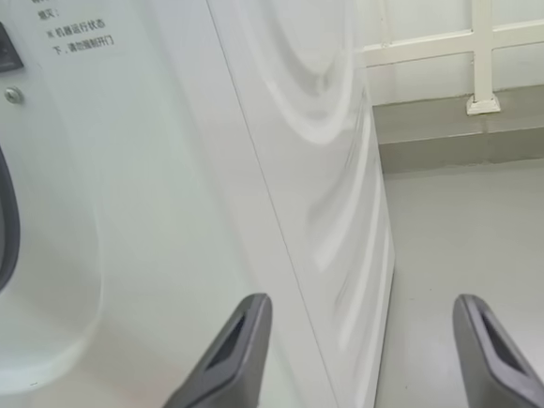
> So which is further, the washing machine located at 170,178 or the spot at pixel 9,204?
the spot at pixel 9,204
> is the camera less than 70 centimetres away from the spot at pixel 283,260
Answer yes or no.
yes
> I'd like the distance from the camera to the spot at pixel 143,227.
approximately 25.2 centimetres
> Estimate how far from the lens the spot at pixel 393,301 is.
approximately 65.9 centimetres
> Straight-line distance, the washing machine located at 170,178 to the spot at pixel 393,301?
approximately 50.9 centimetres
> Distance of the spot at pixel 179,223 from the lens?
approximately 24.3 centimetres
